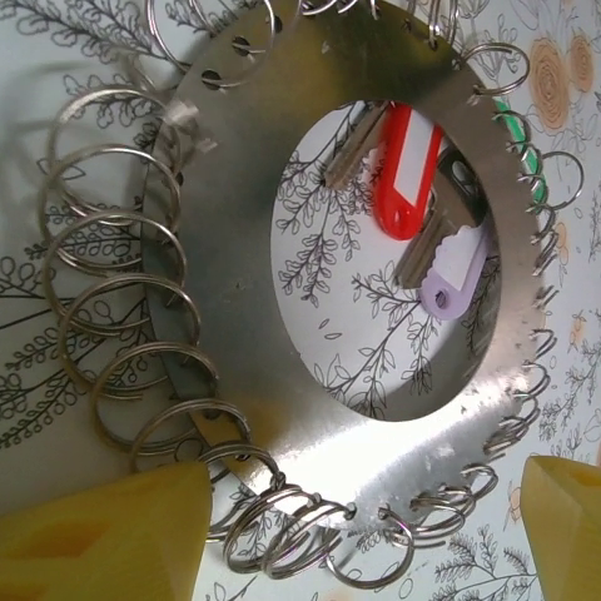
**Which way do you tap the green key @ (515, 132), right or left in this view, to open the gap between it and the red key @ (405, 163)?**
right

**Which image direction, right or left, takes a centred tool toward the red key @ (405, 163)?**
right

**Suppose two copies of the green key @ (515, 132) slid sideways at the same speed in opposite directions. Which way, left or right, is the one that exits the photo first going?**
right

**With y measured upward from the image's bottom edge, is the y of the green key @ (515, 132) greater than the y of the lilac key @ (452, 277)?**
yes

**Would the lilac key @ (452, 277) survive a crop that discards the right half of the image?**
no

